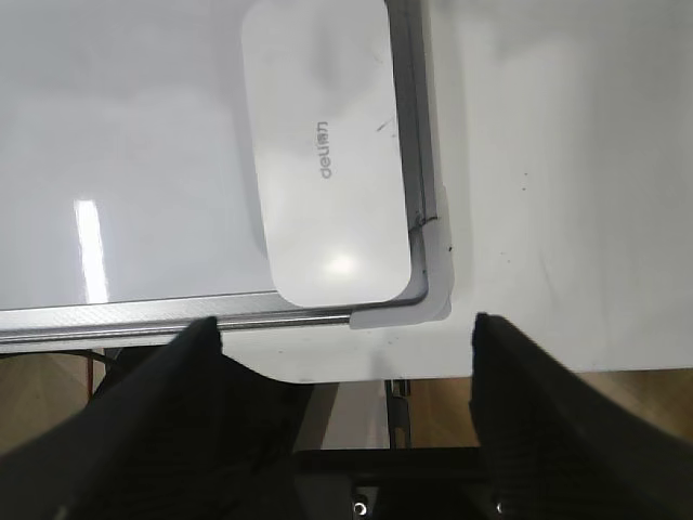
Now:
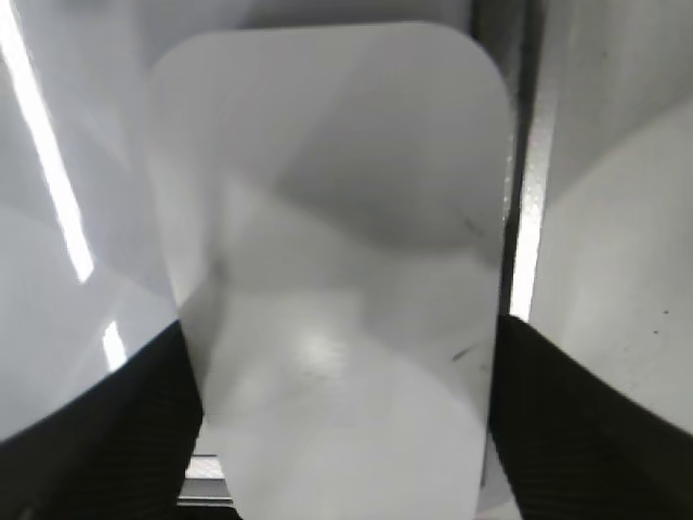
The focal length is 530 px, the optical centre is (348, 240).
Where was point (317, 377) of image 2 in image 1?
[317, 151]
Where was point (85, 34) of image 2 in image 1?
[219, 29]
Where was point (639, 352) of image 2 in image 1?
[522, 207]
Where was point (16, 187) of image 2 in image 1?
[174, 109]
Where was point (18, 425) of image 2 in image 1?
[140, 277]
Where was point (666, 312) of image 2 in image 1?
[526, 174]
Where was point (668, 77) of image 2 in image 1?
[487, 33]
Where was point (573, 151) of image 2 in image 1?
[450, 75]
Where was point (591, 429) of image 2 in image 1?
on the gripper
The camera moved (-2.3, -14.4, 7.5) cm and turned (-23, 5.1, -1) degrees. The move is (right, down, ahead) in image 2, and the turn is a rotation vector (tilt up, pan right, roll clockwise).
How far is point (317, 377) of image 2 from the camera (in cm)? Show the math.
Same point in image 1: (317, 151)
Lens distortion: small
Corrected for the turn = (317, 151) rotated by (23, -5.1, 1) degrees = (263, -102)
Disparity in y = -102 - 377 = -479 px
Pixels from centre = -102 - 240 = -342 px
Depth = (focal length · move down - pixels from centre · move ahead) / disparity = (530 · (-14.4) - (-342) · 7.5) / (-479) = (-7632 - (-2565)) / (-479) = -5067 / (-479) = 10.6 cm
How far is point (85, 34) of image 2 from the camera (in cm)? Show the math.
Same point in image 1: (219, 29)
Lens distortion: small
Corrected for the turn = (219, 29) rotated by (23, -5.1, 1) degrees = (125, -303)
Disparity in y = -303 - 34 = -337 px
Pixels from centre = -303 - 240 = -543 px
Depth = (focal length · move down - pixels from centre · move ahead) / disparity = (530 · (-14.4) - (-543) · 7.5) / (-337) = (-7632 - (-4072.5)) / (-337) = -3559.5 / (-337) = 10.6 cm
